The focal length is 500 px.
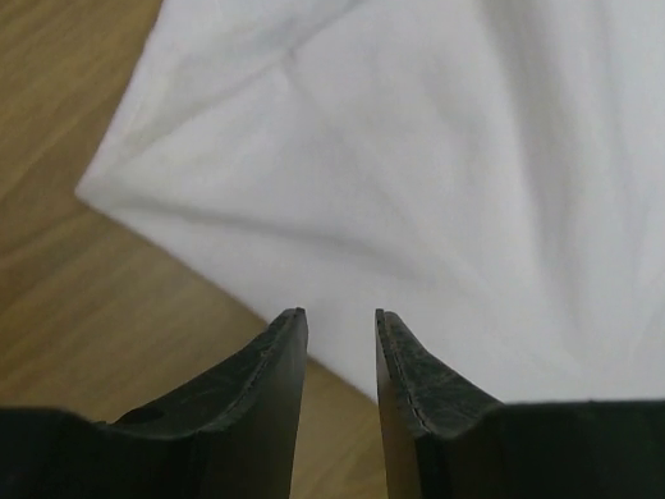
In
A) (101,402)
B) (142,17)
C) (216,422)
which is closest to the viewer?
(216,422)

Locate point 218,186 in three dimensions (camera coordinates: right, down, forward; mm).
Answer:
(-44, -25, 198)

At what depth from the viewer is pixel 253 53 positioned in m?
0.192

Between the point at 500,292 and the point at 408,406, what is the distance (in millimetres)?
147

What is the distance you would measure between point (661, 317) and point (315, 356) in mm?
157

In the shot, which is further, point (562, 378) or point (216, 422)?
point (562, 378)

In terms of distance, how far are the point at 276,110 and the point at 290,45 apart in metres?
0.025

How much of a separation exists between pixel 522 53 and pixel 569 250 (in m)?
0.084

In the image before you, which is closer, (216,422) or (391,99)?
(216,422)

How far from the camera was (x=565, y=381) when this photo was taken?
217 mm

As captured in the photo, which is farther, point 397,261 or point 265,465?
point 397,261

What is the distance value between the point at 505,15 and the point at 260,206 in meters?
0.122

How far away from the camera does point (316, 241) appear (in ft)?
0.670

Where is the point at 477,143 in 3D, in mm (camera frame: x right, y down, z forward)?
(59, -43, 202)

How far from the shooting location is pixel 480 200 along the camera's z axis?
0.204 metres

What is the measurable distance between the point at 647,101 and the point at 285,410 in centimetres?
19.5

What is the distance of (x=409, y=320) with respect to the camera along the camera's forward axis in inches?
8.26

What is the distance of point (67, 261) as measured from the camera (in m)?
0.199

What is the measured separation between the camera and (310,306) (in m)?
0.208

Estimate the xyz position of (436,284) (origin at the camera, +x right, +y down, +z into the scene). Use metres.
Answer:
(0.044, 0.015, 0.208)

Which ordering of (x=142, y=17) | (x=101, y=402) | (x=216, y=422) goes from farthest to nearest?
(x=101, y=402), (x=142, y=17), (x=216, y=422)

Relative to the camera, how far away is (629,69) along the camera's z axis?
0.657 feet

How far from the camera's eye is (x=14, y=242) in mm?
197
